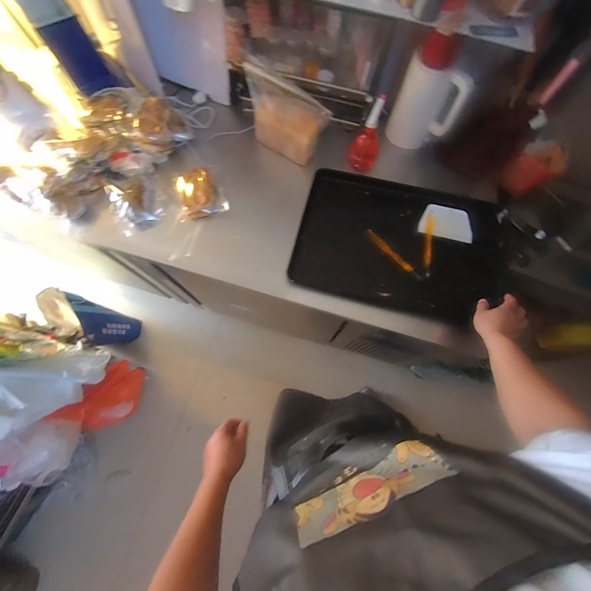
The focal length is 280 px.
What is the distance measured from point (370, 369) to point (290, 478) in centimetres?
113.1

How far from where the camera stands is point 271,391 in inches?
57.21

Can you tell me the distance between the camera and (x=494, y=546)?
0.191 meters

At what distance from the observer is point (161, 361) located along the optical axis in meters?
1.503

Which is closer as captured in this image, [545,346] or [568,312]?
[568,312]

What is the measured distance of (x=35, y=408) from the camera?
0.884 meters

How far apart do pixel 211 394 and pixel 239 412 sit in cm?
17.7

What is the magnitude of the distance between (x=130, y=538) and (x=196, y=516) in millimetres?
1352

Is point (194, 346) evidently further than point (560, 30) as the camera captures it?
Yes

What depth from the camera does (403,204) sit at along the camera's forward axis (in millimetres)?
836

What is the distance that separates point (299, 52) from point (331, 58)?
0.328 ft

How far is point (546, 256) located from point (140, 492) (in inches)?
82.14

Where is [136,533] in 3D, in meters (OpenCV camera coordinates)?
(-0.734, 1.098, 1.374)

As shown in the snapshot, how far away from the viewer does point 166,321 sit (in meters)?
1.503

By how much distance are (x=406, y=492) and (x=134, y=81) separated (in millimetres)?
1424

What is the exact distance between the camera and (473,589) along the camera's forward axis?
0.176 metres

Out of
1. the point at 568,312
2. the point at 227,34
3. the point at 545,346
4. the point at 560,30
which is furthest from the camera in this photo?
the point at 545,346

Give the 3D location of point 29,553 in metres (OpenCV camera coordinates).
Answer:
(-1.093, 1.055, 1.234)

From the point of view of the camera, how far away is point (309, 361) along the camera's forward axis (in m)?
1.467

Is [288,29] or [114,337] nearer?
[288,29]

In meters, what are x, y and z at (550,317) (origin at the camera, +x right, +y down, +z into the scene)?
(1.093, 0.089, 1.174)

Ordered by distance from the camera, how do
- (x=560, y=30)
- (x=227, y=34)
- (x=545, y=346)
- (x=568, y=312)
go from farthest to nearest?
(x=545, y=346) → (x=568, y=312) → (x=227, y=34) → (x=560, y=30)

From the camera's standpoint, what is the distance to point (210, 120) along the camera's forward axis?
3.106 feet
